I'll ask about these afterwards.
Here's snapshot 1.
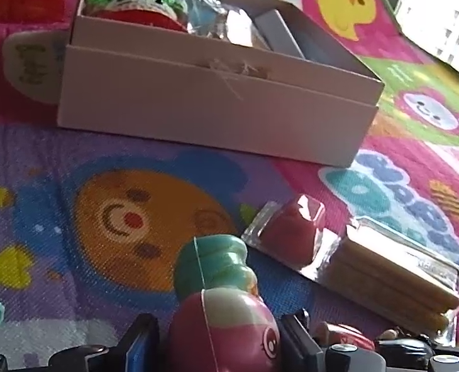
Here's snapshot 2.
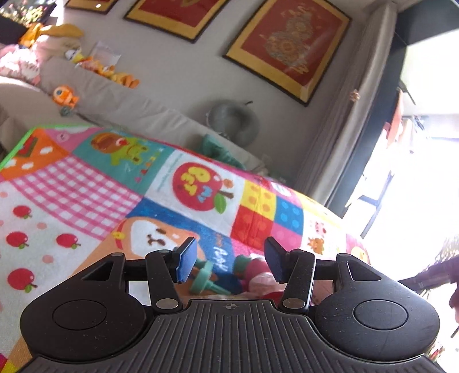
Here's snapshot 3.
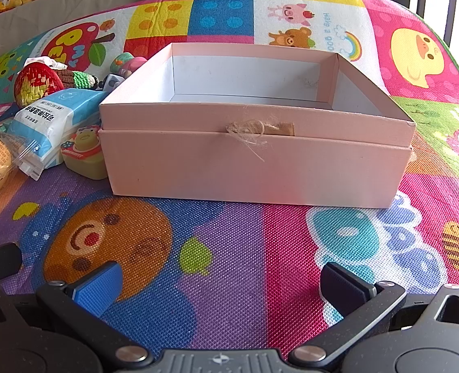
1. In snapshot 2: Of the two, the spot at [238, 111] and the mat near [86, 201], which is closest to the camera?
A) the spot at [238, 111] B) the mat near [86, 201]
B) the mat near [86, 201]
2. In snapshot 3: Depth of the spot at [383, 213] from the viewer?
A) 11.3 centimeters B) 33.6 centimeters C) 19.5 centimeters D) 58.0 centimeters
C) 19.5 centimeters
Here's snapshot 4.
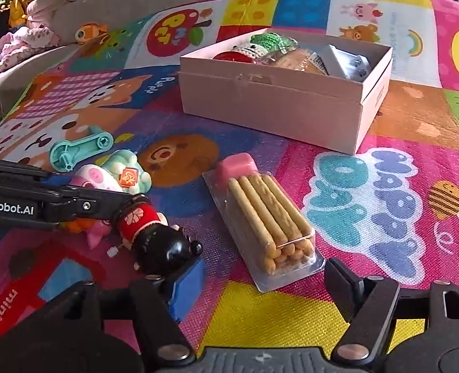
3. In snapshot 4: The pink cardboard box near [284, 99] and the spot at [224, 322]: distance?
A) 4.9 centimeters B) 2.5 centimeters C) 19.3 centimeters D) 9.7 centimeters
C) 19.3 centimeters
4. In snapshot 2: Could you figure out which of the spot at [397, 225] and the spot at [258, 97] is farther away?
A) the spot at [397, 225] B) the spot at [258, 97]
A) the spot at [397, 225]
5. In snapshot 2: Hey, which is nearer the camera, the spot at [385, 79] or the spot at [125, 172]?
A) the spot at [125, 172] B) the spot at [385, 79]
A) the spot at [125, 172]
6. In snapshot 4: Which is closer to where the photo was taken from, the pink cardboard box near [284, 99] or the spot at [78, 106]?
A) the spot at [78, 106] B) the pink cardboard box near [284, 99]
B) the pink cardboard box near [284, 99]
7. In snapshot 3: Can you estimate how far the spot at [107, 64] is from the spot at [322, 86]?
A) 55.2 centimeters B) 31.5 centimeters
B) 31.5 centimeters
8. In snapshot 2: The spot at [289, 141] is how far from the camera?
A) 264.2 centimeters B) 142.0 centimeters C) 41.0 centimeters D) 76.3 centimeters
B) 142.0 centimeters
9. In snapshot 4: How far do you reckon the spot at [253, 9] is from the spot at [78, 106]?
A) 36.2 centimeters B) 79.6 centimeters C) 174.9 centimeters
A) 36.2 centimeters
